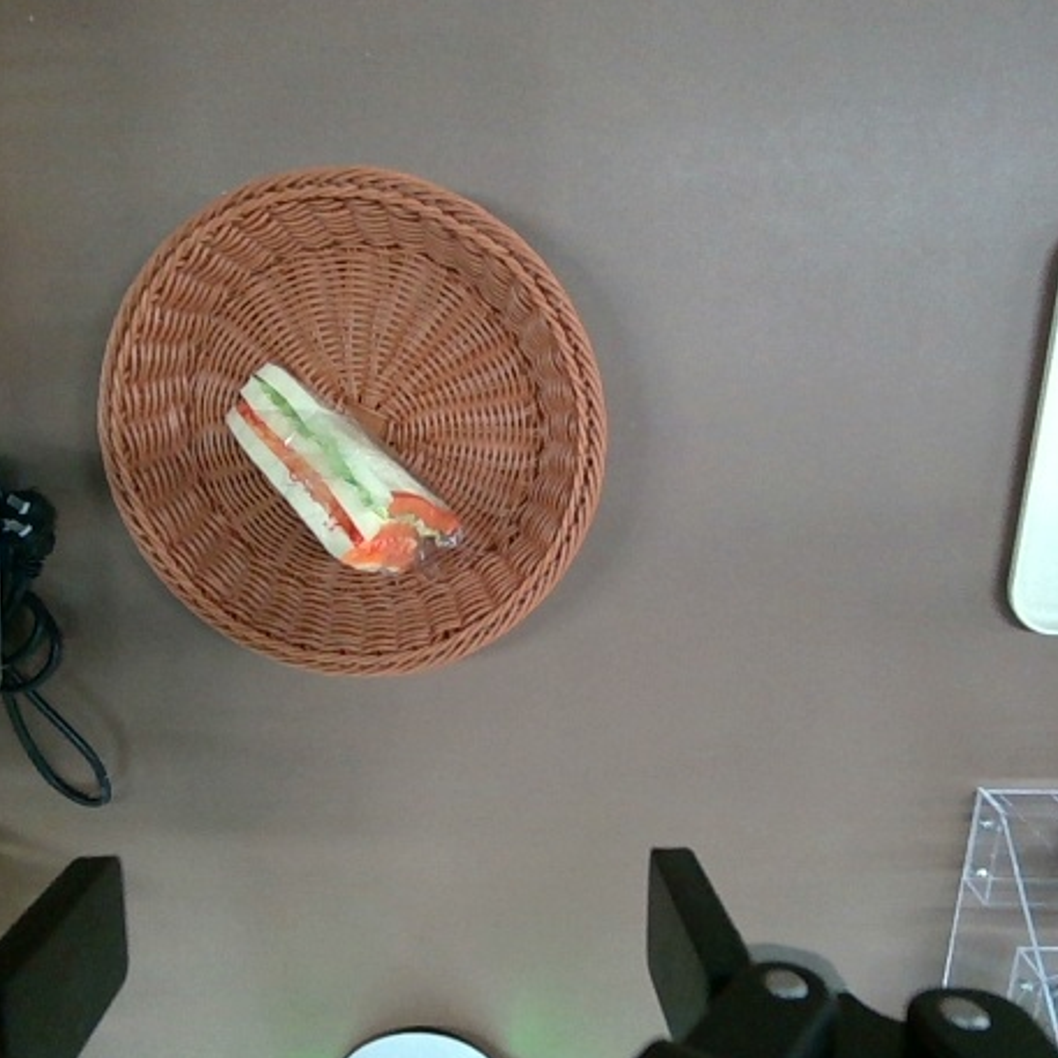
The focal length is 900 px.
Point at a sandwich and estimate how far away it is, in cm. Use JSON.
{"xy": [336, 473], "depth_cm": 47.4}
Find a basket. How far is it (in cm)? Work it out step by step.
Position in the image: (441, 292)
Endpoints: (98, 422), (605, 422)
Span in pixels = 605 − 98 = 507 px
Actual span ≈ 29.2 cm
Distance = focal length × actual span ÷ span in pixels = 900 × 29.2 ÷ 507 = 51.8 cm
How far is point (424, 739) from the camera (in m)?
0.633
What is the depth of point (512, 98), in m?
0.515
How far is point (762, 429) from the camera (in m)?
0.567
